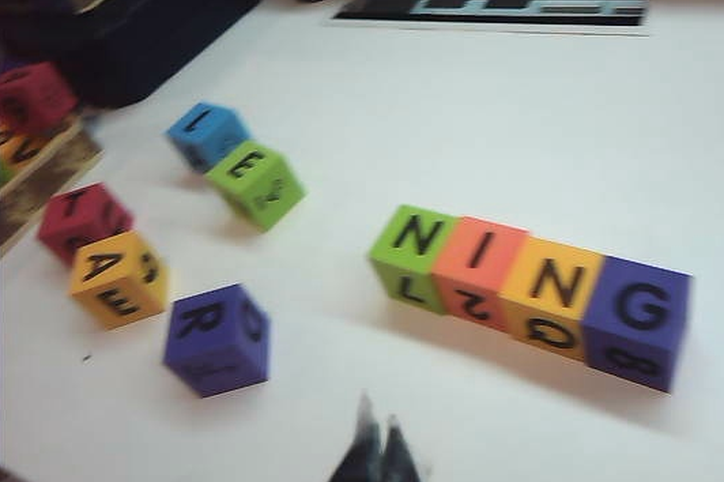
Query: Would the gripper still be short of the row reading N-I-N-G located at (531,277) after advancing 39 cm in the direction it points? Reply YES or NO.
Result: NO
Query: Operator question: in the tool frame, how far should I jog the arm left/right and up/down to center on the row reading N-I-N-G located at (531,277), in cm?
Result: 6.0 right, 15.6 down
